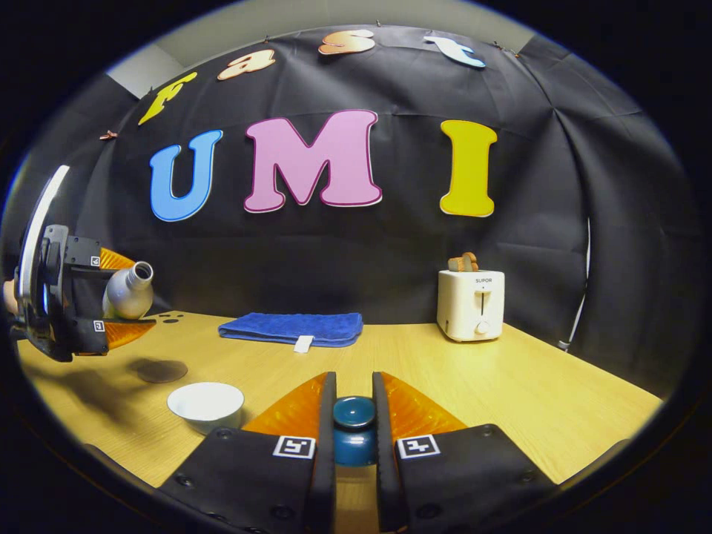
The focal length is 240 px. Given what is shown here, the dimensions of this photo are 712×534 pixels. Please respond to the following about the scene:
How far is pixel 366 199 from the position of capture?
60.2 cm

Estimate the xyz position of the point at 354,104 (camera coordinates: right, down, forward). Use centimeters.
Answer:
(-0.3, -53.6, 53.7)

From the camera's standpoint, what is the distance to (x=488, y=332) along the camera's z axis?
16.94 inches

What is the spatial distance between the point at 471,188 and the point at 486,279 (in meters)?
0.297

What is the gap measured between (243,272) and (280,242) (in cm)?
16.7

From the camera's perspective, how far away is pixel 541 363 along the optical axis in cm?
28.8

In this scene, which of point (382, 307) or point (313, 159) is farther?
point (382, 307)

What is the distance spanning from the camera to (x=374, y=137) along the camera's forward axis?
1.822ft

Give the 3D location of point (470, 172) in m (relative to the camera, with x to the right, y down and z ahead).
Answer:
(0.305, -0.288, 0.535)

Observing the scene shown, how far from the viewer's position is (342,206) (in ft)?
2.011

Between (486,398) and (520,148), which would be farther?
(520,148)

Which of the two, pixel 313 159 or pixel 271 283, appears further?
pixel 271 283

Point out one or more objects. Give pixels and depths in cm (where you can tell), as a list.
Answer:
- open white teacup (205, 404)
- white toaster (470, 304): 44.2 cm
- blue towel (292, 327): 56.6 cm
- counter (507, 386): 25.0 cm
- uncapped water bottle (127, 293)
- dark round coaster (161, 370)

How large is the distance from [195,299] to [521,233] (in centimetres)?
107.3

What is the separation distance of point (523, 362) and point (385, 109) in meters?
0.761

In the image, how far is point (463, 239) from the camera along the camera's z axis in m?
0.607

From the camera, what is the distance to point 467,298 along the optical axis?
17.51 inches

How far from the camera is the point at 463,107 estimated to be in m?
0.487
